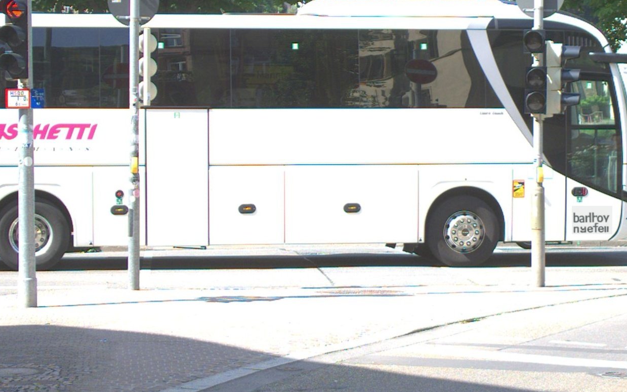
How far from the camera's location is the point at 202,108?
78.7 ft

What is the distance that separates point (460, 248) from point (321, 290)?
404 centimetres

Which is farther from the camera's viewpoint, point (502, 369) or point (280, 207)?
point (280, 207)

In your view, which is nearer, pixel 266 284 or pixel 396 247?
pixel 266 284

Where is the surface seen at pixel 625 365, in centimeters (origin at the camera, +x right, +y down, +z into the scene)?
(256, 139, 1416)

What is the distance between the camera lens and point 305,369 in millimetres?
13534

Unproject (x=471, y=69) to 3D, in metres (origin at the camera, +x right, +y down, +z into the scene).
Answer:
(2.23, -1.77, 24.45)

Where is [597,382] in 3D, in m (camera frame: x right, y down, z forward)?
(2.16, 1.40, 13.12)

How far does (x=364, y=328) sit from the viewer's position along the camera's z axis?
16044 millimetres

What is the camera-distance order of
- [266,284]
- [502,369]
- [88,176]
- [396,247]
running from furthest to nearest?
1. [396,247]
2. [88,176]
3. [266,284]
4. [502,369]

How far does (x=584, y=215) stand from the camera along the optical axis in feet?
81.0

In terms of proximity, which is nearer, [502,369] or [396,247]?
[502,369]

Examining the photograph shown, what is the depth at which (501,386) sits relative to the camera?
12.8m

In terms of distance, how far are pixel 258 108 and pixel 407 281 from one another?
353 cm

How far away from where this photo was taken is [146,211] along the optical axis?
23.9m

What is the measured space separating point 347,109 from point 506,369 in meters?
10.8

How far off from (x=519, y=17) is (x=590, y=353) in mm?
10396

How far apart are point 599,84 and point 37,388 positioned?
14.4 meters

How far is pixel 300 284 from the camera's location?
22.0 meters

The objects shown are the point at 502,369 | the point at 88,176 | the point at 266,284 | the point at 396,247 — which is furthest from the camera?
the point at 396,247

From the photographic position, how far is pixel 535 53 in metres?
20.4

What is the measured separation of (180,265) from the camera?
81.3ft

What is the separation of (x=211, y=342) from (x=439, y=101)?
10485 mm
